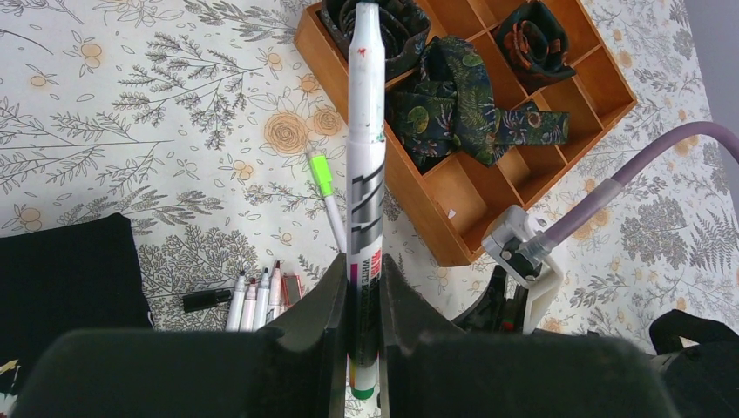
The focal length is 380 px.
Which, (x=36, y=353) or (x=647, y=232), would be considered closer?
(x=36, y=353)

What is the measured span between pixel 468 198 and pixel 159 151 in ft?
0.95

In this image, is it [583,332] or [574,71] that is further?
[583,332]

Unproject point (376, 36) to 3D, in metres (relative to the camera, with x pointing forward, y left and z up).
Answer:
(0.080, -0.001, 0.038)

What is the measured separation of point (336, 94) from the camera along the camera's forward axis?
0.34 meters

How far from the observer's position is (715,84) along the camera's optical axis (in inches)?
25.69

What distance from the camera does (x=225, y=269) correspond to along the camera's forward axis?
29.5 centimetres

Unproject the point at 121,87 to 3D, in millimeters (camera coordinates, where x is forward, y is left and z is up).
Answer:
(288, 194, 97)

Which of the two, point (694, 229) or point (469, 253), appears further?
point (694, 229)

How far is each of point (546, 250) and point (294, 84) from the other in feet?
0.85

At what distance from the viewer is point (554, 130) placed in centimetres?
38.7

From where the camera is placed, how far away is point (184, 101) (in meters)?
0.30

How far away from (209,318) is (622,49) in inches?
26.13

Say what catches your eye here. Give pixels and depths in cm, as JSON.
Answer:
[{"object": "green-capped pen", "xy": [327, 196], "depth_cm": 33.1}, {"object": "white pen", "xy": [366, 174], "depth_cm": 9.2}]

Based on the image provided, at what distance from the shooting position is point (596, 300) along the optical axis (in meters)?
0.45

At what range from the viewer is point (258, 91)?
12.99 inches

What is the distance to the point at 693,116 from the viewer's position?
60.9cm
